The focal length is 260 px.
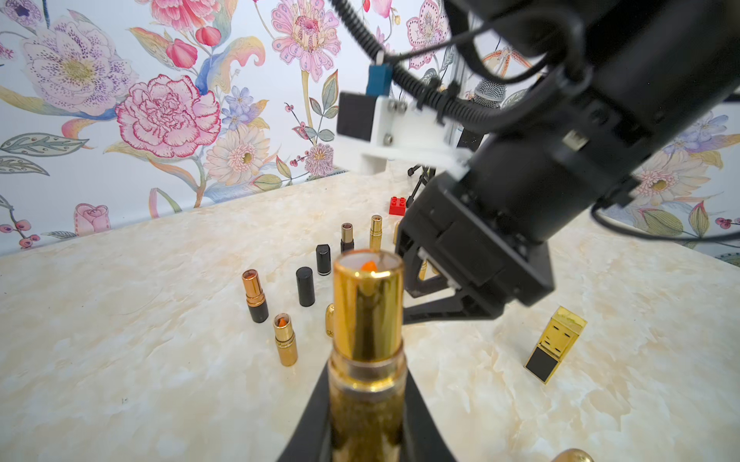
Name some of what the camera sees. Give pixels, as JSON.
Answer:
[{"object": "gold lipstick", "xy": [369, 304]}]

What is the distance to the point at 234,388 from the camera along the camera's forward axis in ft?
0.829

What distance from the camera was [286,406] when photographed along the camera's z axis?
0.793 feet

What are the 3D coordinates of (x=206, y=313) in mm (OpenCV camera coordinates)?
(-199, 103, 321)

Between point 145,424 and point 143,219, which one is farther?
point 143,219

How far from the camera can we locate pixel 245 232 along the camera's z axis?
462mm

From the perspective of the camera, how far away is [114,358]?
273mm

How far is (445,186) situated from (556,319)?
213 millimetres

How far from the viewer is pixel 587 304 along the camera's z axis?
35.6 cm

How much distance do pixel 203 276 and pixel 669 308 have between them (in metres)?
0.652

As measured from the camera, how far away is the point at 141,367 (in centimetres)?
26.6

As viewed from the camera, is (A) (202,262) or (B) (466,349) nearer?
(B) (466,349)

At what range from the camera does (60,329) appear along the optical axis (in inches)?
11.66

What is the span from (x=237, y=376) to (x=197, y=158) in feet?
1.395

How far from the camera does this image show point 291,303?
0.338 meters

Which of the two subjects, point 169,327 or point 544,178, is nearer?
point 544,178

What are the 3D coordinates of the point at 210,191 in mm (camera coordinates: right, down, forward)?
(-337, -66, 559)

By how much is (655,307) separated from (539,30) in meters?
0.470
